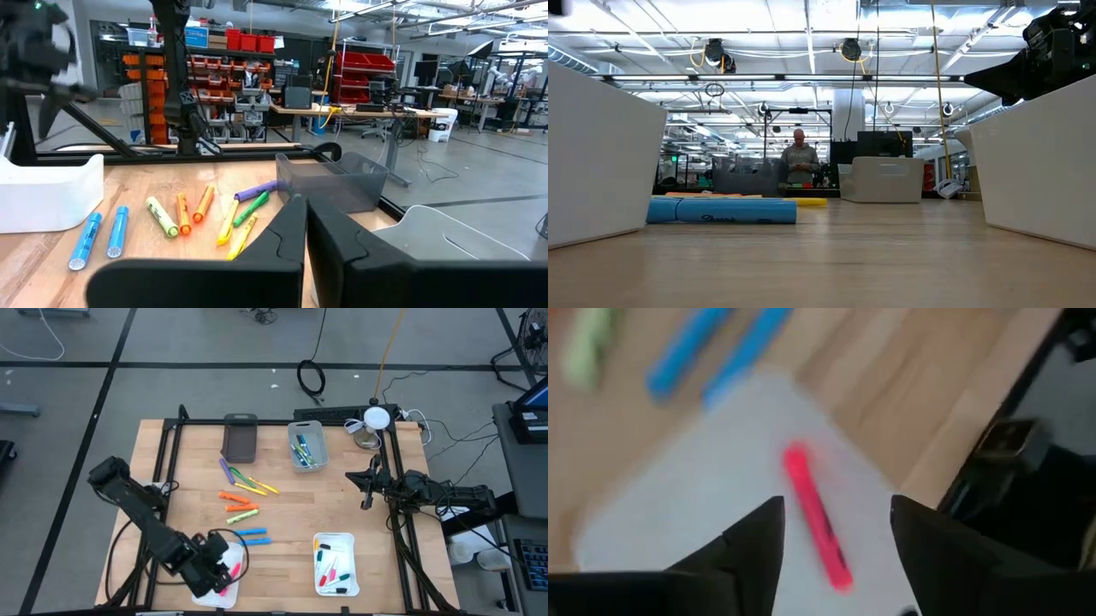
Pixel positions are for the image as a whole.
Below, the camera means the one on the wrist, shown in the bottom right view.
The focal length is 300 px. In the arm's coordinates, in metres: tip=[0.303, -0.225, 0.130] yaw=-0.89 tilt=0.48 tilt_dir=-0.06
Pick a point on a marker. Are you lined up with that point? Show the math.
Marker: pixel (816, 514)
Where the gripper would land: (765, 477)
Gap right in the picture ≈ 0.039 m
Gap up in the picture ≈ -0.031 m
Picture right, in the arm's axes = (cos(yaw), sin(yaw)) = (cos(-0.89), sin(-0.89)) = (0.629, -0.777)
Picture up, in the arm's axes = (-sin(yaw), cos(yaw)) = (0.777, 0.629)
Move = gap right × picture right + gap up × picture up = 0.039 × (0.629, -0.777) + (-0.031) × (0.777, 0.629) = (0.000, -0.050) m
New position = tip + move = (0.303, -0.225) + (0.000, -0.050) = (0.303, -0.275) m
Distance to move = √(0.000² + (-0.050)²) = 0.050 m
Lined up (within 0.02 m)? 0.050 ≥ 0.02, so no
